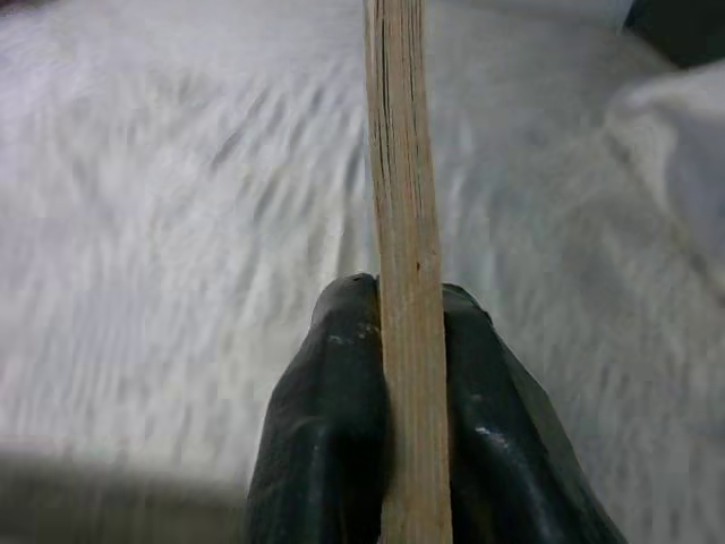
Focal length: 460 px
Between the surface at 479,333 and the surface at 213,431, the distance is 21.6 cm.
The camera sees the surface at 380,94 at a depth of 7.8 cm.
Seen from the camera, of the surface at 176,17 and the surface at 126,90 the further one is the surface at 176,17.
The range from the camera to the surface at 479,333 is 6.9 cm.
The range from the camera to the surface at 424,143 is 7.4 cm.
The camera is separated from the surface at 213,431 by 24.5 cm.
